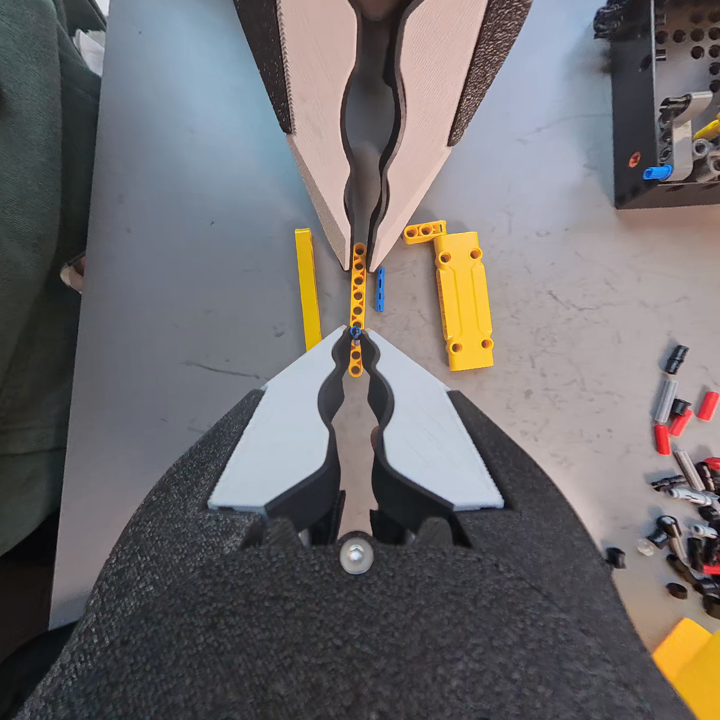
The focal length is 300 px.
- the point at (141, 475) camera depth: 17.3 centimetres
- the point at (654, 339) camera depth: 16.7 centimetres
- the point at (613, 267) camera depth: 16.7 centimetres
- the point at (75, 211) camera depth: 16.8 centimetres
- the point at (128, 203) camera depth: 17.0 centimetres
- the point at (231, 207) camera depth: 16.9 centimetres
